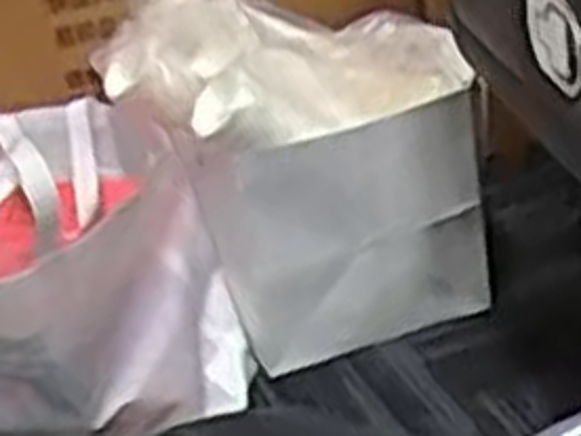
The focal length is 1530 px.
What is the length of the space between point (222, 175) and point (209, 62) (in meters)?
0.118

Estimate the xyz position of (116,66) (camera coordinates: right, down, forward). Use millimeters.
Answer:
(-169, -148, 1534)

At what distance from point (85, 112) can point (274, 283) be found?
248mm

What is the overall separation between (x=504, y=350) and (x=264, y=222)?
30.4 cm

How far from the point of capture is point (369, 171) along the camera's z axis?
1509 millimetres

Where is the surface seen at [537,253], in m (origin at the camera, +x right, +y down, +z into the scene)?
(0.277, 0.040, 1.697)

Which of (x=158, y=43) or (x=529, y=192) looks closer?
(x=158, y=43)

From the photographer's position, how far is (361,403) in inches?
60.85

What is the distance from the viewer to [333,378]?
1.572m

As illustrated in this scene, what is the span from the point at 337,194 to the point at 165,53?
21.4 cm

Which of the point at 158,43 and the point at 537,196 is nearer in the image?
the point at 158,43

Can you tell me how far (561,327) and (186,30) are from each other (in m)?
0.494

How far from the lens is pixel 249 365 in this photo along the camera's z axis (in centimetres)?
156.0

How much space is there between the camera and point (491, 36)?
1218 millimetres

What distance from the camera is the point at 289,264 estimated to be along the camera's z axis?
1.529 meters

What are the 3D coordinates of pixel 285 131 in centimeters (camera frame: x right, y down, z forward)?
(-0.4, -8.1, 146.2)

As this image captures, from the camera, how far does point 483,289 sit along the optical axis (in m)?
1.637

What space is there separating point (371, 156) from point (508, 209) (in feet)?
0.897

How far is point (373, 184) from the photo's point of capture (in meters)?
1.517

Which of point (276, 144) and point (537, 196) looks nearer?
point (276, 144)

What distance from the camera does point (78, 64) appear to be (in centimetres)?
170.1
